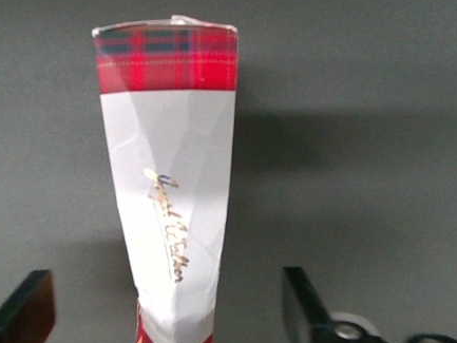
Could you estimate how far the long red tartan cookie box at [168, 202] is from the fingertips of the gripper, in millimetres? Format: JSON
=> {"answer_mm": 60}
